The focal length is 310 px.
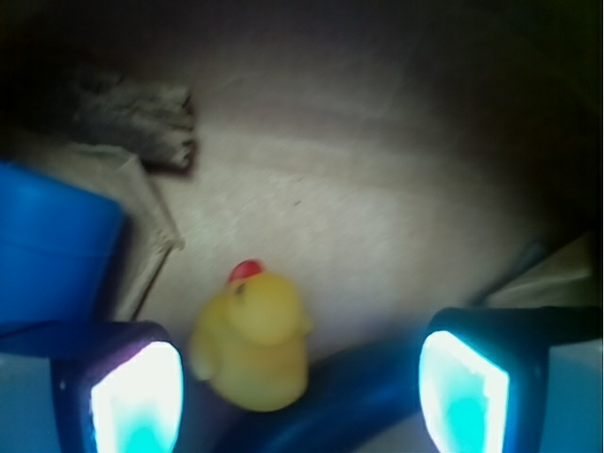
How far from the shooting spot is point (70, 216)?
0.222 feet

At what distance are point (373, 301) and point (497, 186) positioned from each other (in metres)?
0.059

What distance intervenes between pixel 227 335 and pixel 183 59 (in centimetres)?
8.0

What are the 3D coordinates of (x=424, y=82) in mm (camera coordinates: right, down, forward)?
(44, -47, 97)

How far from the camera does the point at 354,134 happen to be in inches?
4.00

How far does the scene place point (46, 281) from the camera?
0.066 meters

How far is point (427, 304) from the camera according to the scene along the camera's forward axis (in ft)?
0.321

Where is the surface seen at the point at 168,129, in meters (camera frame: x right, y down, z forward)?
(-0.035, -0.030, 0.091)

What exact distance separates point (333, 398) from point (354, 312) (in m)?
0.027

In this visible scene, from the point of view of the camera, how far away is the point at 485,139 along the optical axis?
0.100m

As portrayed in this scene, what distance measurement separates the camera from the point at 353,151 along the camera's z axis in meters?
0.102

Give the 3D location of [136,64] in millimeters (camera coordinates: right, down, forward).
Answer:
(-45, -49, 88)

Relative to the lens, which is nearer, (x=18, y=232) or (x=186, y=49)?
(x=18, y=232)

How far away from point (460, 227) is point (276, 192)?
6.2 cm

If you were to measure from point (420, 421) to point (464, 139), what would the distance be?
0.092 meters

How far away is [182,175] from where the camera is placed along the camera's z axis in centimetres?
9.7

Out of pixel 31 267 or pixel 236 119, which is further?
pixel 236 119

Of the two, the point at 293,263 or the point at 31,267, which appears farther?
the point at 293,263

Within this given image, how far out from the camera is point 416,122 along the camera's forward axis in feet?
0.332

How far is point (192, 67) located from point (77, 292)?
2.77 inches

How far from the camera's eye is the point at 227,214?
97 millimetres
